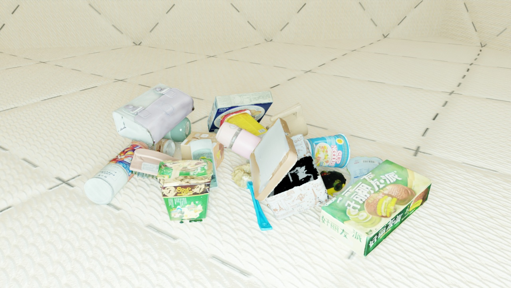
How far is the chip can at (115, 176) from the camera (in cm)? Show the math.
Edge pixels: (90, 200), (145, 144)
Physical size parallel to the image plane ≈ 19.9 cm
Apparent size = √((145 - 90)² + (200 - 144)²) = 78 px
Focal length ≈ 370 px
Distance = focal length · physical size / apparent size = 370 · 19.9 / 78 = 94.4 cm
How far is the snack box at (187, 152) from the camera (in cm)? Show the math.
Edge pixels: (180, 150), (223, 150)
Physical size parallel to the image plane ≈ 11.9 cm
Apparent size = 223 - 180 = 43 px
Distance = focal length · physical size / apparent size = 370 · 11.9 / 43 = 102.4 cm
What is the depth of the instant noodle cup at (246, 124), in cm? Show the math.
Edge pixels: (222, 117), (266, 131)
Physical size parallel to the image plane ≈ 13.8 cm
Apparent size = √((266 - 222)² + (131 - 117)²) = 46 px
Distance = focal length · physical size / apparent size = 370 · 13.8 / 46 = 111.0 cm
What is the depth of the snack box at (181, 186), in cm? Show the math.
Edge pixels: (181, 160), (181, 222)
Physical size parallel to the image plane ≈ 13.7 cm
Apparent size = 222 - 160 = 62 px
Distance = focal length · physical size / apparent size = 370 · 13.7 / 62 = 81.8 cm
